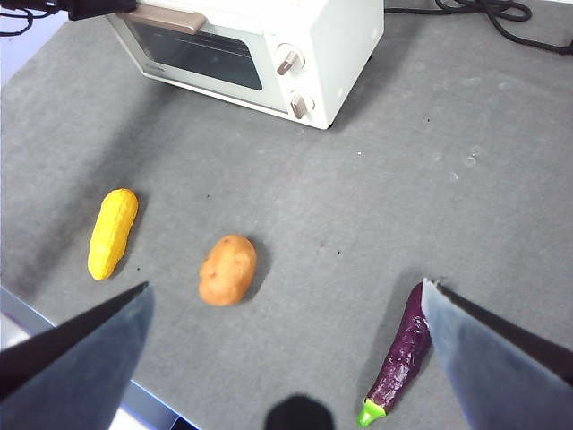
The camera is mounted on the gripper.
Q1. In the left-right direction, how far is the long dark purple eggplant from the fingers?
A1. Right 114 millimeters.

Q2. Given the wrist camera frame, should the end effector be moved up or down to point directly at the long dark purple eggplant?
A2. Down.

